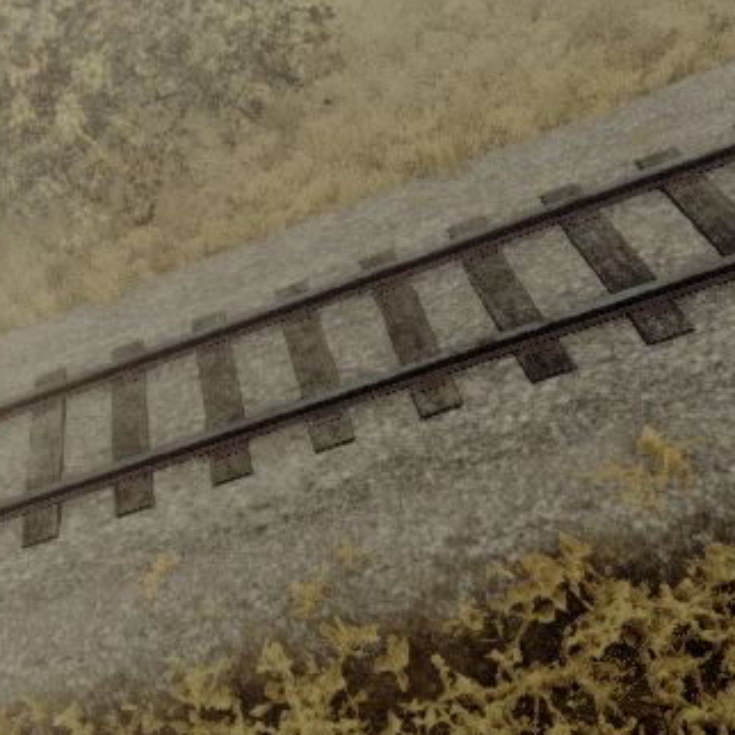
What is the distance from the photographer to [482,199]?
9.17m

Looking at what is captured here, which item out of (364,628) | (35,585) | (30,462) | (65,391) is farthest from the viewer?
(65,391)

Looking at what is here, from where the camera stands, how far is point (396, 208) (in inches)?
375

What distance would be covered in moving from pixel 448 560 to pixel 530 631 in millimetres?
852

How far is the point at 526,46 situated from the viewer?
39.2 ft

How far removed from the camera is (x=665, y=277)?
284 inches

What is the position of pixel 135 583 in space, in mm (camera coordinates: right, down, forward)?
(-2189, 2040, 6446)

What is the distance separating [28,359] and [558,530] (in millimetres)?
6867

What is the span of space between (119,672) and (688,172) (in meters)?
7.49

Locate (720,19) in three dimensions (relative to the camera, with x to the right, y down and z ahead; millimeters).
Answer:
(4347, -4279, 10758)

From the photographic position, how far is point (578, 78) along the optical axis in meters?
11.0

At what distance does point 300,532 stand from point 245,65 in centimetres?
772

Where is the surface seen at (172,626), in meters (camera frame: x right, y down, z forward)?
(-1.74, 2.31, 6.07)

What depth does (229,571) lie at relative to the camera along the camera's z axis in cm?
634

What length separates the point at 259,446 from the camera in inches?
280

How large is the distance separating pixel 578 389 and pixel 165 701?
15.0ft

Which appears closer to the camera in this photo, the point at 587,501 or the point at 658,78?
the point at 587,501

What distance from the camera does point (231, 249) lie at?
989 centimetres

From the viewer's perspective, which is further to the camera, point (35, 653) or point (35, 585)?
point (35, 585)

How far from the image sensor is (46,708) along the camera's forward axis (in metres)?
5.87

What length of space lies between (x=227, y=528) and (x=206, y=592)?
25.3 inches

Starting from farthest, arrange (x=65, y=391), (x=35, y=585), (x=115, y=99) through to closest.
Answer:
(x=115, y=99), (x=65, y=391), (x=35, y=585)

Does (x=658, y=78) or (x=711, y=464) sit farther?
(x=658, y=78)
